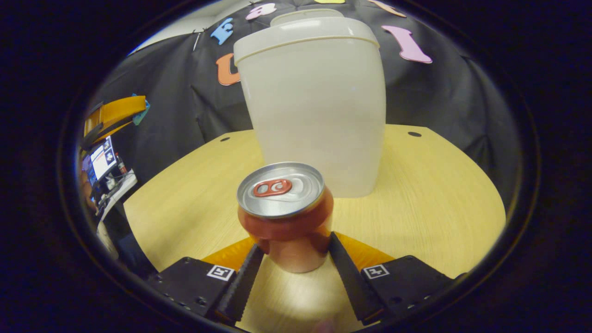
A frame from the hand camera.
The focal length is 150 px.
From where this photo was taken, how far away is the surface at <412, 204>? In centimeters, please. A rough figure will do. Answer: 16
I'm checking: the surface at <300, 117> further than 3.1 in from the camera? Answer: yes
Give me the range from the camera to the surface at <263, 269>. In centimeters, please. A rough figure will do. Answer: 12
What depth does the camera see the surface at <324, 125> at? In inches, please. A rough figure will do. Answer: 6
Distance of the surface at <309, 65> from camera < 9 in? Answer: yes
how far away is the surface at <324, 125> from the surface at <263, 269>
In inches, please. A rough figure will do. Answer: 8
